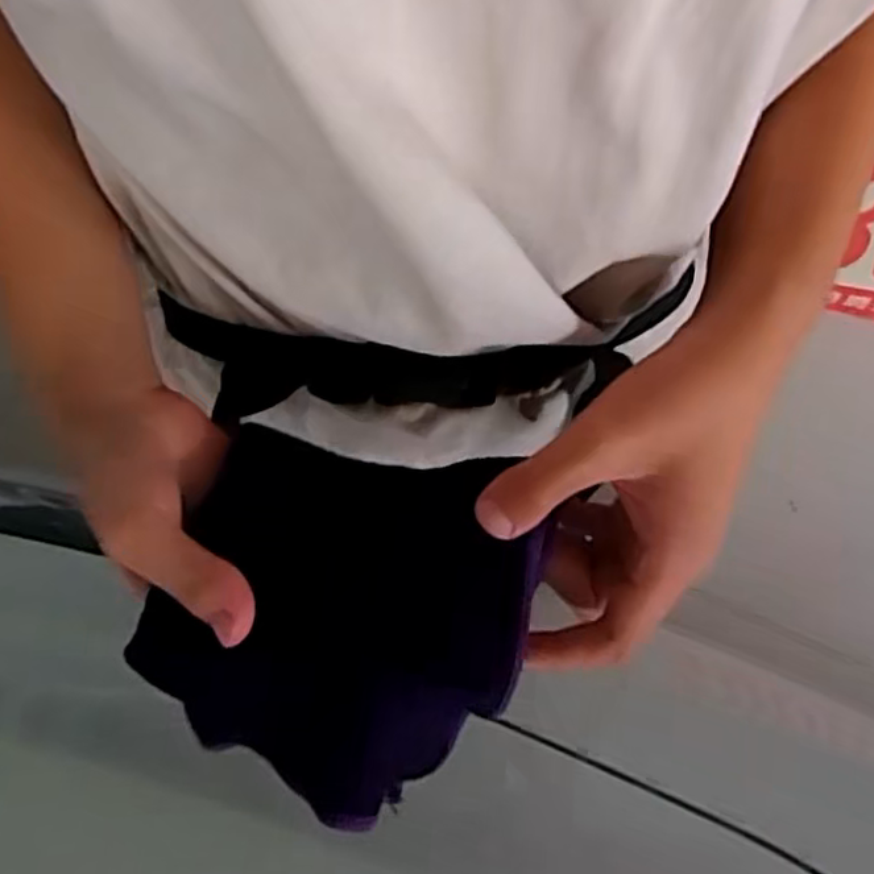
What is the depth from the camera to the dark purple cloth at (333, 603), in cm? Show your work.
Edges: (511, 459), (317, 818)
Physical size across the line of sight ≈ 15.8 cm
Size in the image = sqrt((511 - 317)^2 + (818 - 459)^2) = 408 px
Focal length ≈ 850 px
Depth = focal length * physical size / size in the image = 850 * 15.8 / 408 = 32.9 cm
